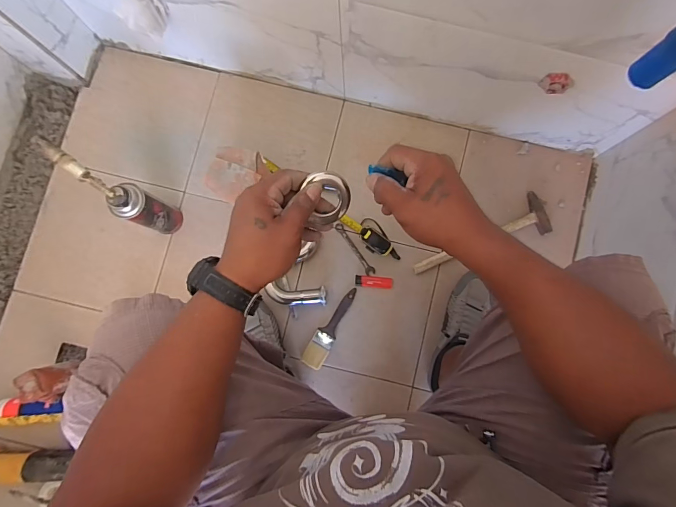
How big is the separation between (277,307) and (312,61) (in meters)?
0.520

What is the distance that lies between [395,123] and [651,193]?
52.7 centimetres

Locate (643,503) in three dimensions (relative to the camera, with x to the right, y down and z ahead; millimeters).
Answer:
(202, 165, 229)

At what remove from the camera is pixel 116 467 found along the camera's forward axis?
29.9cm

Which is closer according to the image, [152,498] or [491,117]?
[152,498]

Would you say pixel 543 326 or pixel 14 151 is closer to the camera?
pixel 543 326

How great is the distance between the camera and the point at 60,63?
87.0 cm

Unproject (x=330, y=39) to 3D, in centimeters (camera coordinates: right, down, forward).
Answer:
(-0.9, -39.4, 71.4)

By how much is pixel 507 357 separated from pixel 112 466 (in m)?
0.393

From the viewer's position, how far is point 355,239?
0.861m

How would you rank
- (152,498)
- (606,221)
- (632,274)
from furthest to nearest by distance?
1. (606,221)
2. (632,274)
3. (152,498)

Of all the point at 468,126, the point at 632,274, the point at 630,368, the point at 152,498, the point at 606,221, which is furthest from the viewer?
the point at 468,126

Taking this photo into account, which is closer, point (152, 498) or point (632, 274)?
point (152, 498)

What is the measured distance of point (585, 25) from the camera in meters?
0.518

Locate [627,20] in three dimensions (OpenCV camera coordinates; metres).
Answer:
(0.390, -0.312, 0.490)

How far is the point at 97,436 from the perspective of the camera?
309 millimetres

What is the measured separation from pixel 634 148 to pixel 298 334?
0.781 metres

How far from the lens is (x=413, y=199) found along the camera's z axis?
13.89 inches

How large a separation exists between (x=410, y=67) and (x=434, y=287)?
0.450 metres

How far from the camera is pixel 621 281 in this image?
36.9cm

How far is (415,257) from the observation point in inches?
32.27

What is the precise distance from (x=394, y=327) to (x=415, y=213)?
1.714 ft

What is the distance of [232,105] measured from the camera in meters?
0.911
